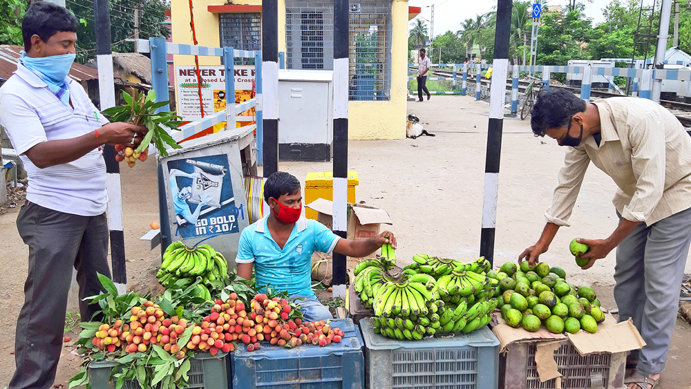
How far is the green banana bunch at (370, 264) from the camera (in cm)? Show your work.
Endpoints: (353, 273), (383, 264)
Real span ≈ 20.7 cm
Span in the image = √((383 - 353)² + (273 - 264)²) = 31 px
Focal length ≈ 520 px
Depth = focal length · real span / span in the image = 520 · 20.7 / 31 = 347.2 cm
